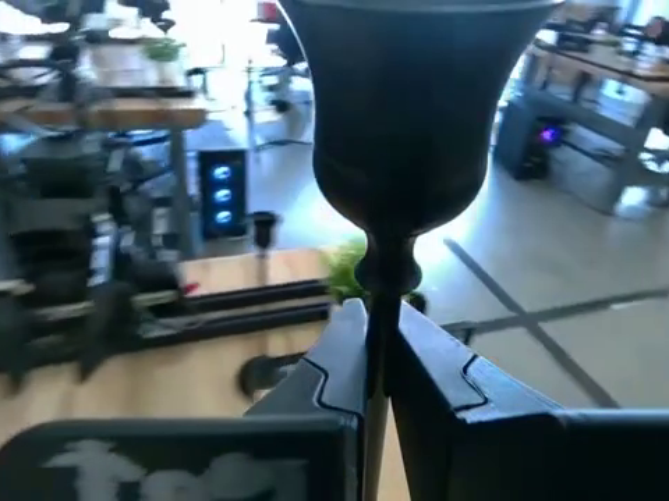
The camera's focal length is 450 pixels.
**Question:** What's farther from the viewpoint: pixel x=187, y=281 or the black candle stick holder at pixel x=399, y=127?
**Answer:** The more distant is pixel x=187, y=281.

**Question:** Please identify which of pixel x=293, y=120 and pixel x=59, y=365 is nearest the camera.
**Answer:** Closer: pixel x=59, y=365

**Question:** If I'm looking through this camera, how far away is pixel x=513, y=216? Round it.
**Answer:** Roughly 2.8 m from the viewpoint.

